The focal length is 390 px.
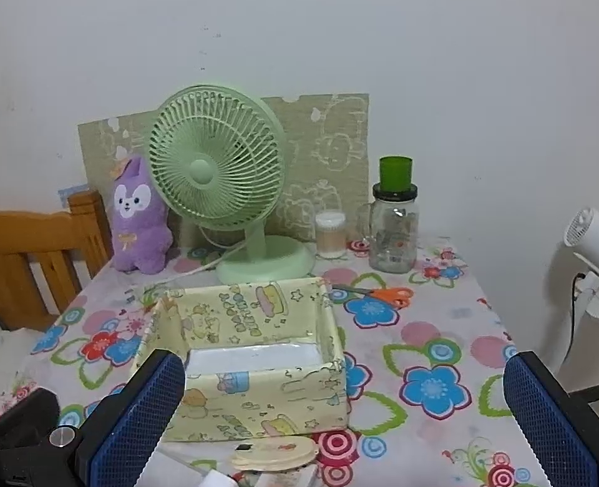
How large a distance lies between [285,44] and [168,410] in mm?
663

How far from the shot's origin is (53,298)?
85.8 cm

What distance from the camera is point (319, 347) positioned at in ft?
1.493

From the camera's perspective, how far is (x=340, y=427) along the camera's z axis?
353 millimetres

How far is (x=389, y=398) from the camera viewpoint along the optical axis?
15.45 inches

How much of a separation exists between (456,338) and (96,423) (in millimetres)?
475

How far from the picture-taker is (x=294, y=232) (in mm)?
778

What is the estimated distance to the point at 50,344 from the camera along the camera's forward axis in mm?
510

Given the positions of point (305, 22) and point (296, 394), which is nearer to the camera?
point (296, 394)

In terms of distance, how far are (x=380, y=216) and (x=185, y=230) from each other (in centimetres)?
41.2

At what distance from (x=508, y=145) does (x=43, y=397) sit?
0.802 meters

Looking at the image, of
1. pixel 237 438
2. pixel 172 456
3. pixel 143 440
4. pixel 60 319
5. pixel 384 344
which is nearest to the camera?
pixel 143 440

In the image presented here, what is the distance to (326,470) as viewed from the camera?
317mm

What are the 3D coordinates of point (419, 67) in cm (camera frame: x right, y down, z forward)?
(21.3, -32.3, 62.7)

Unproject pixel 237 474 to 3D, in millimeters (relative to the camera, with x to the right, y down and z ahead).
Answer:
(-65, 221, 320)

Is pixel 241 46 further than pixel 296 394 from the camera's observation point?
Yes

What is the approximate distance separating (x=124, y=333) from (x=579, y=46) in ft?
3.310

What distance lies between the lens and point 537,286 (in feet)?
2.640

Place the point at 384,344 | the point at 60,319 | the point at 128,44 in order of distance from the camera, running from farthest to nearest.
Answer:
the point at 128,44
the point at 60,319
the point at 384,344

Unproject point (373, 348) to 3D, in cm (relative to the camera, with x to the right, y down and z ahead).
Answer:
(9.3, 13.4, 47.3)

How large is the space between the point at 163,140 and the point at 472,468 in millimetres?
537

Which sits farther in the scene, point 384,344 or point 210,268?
point 210,268

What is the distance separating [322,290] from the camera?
1.410 ft
